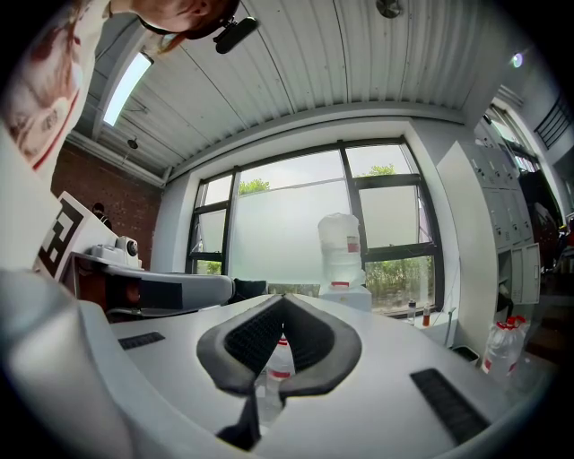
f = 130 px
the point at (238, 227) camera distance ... 1.9 m
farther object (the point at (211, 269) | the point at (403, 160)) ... The point at (211, 269)
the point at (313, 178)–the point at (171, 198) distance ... 2.7 m
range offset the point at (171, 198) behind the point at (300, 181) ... 0.4 m
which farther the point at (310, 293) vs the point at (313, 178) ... The point at (313, 178)
